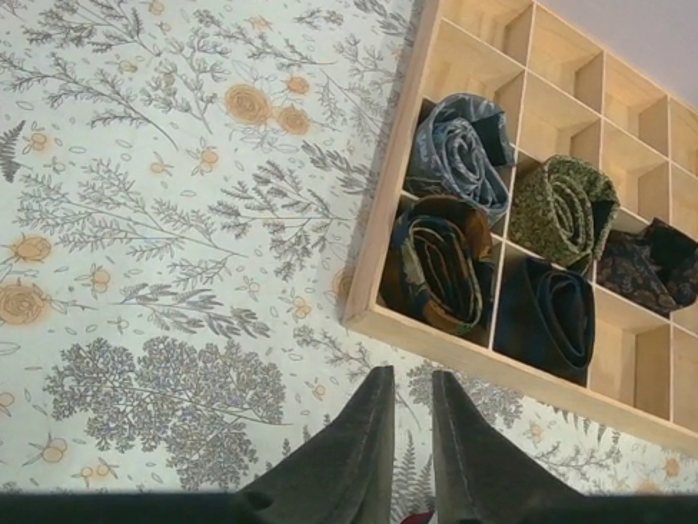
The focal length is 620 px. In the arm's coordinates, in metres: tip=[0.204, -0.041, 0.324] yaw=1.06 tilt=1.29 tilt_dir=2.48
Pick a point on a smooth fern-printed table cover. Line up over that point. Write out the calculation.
Smooth fern-printed table cover: at (103, 118)
Going straight down, the gripper lands at: (193, 487)
Error right in the picture ≈ -0.103 m
Error up in the picture ≈ 0.260 m
Picture right, in the arm's axes = (cos(yaw), sin(yaw)) = (cos(1.06), sin(1.06)) = (0.489, 0.872)
Picture up, in the arm's axes = (-sin(yaw), cos(yaw)) = (-0.872, 0.489)
Move = error right · picture right + error up · picture up = -0.103 · (0.489, 0.872) + 0.260 · (-0.872, 0.489) = (-0.277, 0.037) m
New position = tip + move = (0.204, -0.041) + (-0.277, 0.037) = (-0.073, -0.004) m
Distance to move = √((-0.277)² + 0.037²) = 0.279 m
Lined up already (within 0.02 m)? 0.279 ≥ 0.02, so no
